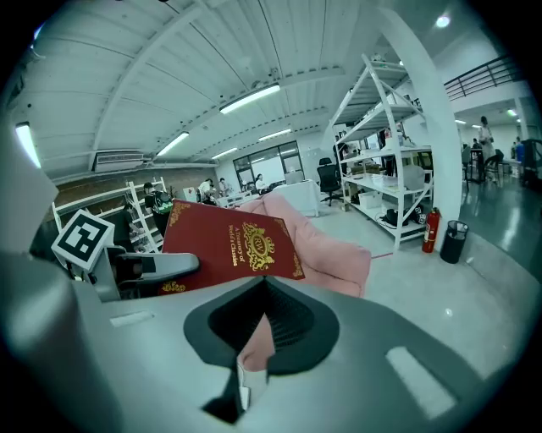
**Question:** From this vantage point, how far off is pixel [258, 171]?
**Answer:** Around 192.0 in

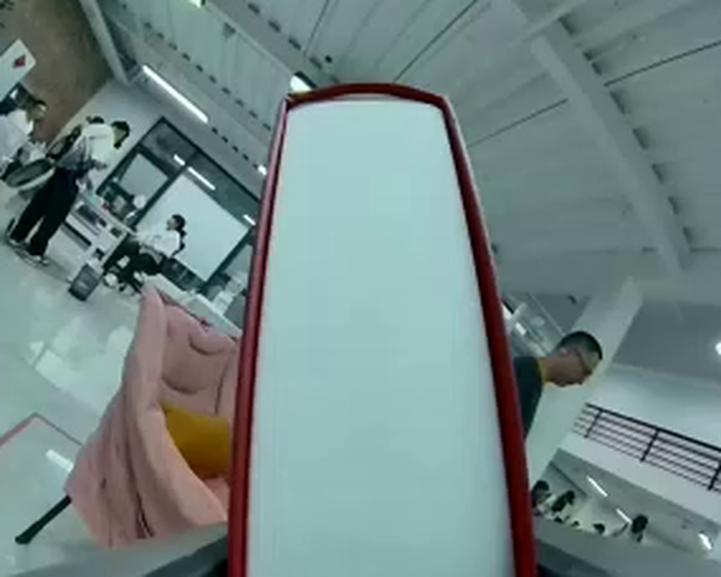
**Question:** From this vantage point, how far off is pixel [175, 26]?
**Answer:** Around 151.2 in

